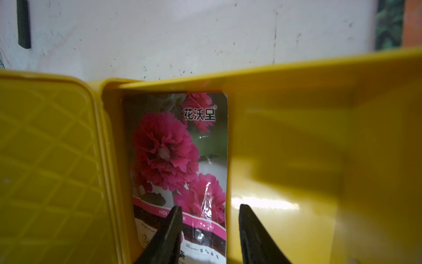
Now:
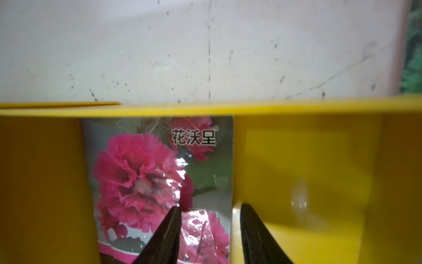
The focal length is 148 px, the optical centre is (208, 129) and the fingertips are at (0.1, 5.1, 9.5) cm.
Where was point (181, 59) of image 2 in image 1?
[245, 46]
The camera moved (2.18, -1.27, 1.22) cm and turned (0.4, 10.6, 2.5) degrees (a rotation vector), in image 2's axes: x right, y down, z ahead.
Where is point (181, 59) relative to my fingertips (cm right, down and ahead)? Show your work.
In image 1: (245, 46)
Lens distortion: small
With the camera's turn undone = (245, 46) rotated by (-0.4, -10.6, -2.5) degrees = (213, 49)
Parallax in x = 213 - 181 = 32 px
Pixels from centre = 213 - 208 = 5 px
Depth = (focal length * move right - pixels from centre * move ahead) / parallax = (148 * 2.18 - 5 * 1.22) / 32 = (322.64 - 6.1) / 32 = 316.54 / 32 = 9.9 cm
Right of the camera ~ -1.8 cm
Down from the camera ~ -4.3 cm
Offset = (right, down, depth) - fingertips = (-1.8, -4.3, 9.9) - (0.1, 5.1, 9.5) = (-1.9, -9.4, 0.4) cm
If I closed now, would that point be between the fingertips? no
